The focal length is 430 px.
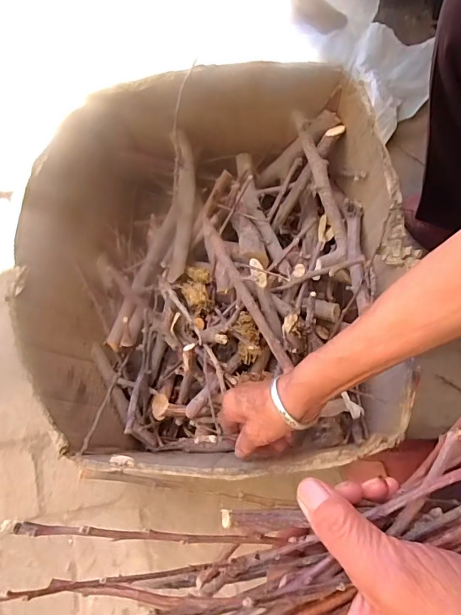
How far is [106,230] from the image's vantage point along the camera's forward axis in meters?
0.65

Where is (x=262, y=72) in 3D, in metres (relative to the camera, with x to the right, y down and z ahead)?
(0.039, -0.278, 0.521)

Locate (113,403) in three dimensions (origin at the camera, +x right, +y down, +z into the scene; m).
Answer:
(-0.157, 0.132, 0.589)

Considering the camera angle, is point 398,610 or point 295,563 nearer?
point 398,610

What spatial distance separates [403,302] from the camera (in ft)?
1.02

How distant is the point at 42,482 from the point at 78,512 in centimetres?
7.4

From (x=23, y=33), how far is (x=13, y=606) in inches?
63.52

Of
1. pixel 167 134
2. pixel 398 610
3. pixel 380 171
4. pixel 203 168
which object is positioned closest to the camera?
pixel 398 610

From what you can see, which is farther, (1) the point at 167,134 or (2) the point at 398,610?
(1) the point at 167,134

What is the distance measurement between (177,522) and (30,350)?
325mm

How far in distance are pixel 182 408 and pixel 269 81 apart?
0.42 m

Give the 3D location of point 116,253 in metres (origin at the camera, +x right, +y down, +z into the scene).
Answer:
(-0.169, -0.079, 0.660)

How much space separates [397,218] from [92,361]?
0.42 m

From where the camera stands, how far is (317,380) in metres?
0.36

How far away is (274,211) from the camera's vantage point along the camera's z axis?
621 millimetres

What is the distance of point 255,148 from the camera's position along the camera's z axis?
643 millimetres

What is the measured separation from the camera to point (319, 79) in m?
0.52

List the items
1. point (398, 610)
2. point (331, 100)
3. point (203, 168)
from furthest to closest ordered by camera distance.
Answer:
point (203, 168) → point (331, 100) → point (398, 610)

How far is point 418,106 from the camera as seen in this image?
73.1cm

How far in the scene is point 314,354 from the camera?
14.22 inches

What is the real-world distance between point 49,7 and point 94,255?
1228mm

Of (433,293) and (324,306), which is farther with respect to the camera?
(324,306)

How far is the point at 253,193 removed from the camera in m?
0.60
